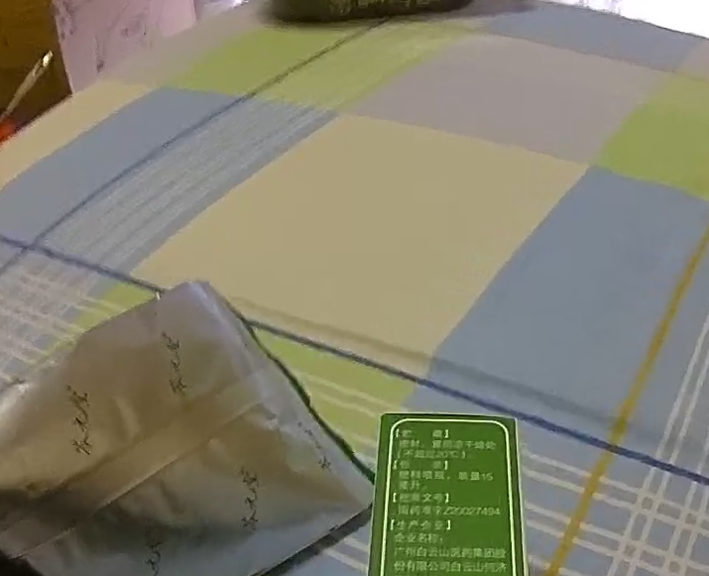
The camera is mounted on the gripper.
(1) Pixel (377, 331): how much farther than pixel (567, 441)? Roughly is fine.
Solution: 0.05 metres
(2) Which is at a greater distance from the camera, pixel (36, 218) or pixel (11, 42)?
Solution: Pixel (11, 42)
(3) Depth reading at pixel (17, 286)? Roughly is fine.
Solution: 0.32 metres
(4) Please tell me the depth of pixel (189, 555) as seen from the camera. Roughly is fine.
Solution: 0.18 metres
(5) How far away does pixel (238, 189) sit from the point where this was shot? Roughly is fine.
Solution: 0.37 metres
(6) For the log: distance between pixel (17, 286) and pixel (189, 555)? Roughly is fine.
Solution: 0.20 metres
